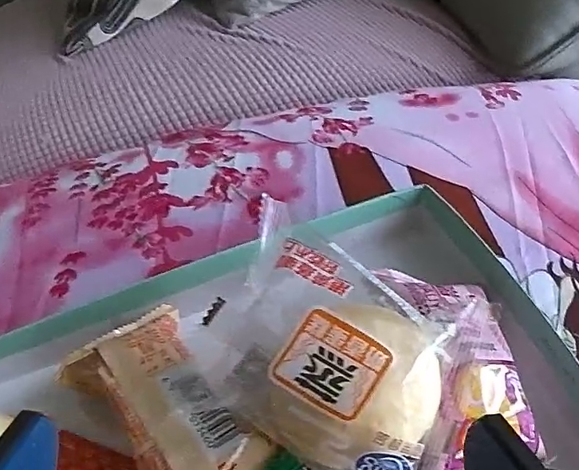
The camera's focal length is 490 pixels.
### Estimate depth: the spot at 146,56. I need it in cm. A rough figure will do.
42 cm

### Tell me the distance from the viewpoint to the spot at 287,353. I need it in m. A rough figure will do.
0.14 m

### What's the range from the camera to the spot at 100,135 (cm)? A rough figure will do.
37 cm

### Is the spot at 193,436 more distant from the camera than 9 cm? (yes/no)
yes

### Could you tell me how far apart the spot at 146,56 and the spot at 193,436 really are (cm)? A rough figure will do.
37 cm

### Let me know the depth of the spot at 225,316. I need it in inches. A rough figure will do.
7 in

